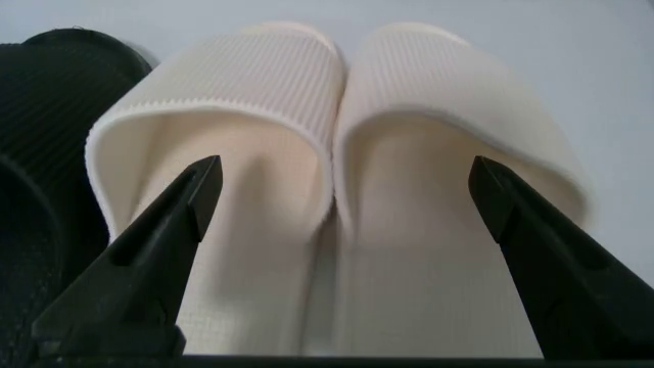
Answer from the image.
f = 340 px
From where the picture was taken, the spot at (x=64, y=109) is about 6.4 in away.
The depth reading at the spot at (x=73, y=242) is 6.1 in.
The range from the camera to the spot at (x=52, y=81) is 6.7 in.
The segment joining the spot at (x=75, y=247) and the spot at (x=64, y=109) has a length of 2.7 in.
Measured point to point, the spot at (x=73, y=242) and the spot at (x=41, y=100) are 2.7 in apart.
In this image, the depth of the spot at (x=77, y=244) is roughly 6.2 in.
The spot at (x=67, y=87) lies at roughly 6.8 in from the camera.
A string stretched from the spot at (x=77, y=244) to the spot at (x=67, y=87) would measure 3.2 in.
